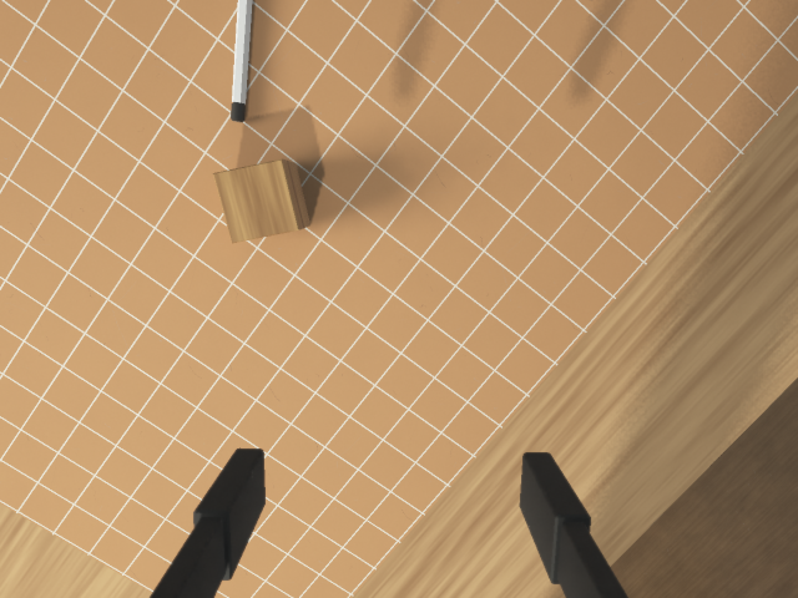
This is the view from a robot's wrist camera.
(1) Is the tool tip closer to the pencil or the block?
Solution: the block
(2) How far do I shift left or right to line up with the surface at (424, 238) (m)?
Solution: right 0.017 m
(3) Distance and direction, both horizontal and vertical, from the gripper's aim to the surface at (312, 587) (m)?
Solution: left 0.056 m, then down 0.175 m
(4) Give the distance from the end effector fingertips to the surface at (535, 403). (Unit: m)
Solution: 0.185 m
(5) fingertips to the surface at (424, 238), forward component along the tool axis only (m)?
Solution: 0.153 m
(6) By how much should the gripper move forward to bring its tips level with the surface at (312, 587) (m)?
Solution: 0.161 m
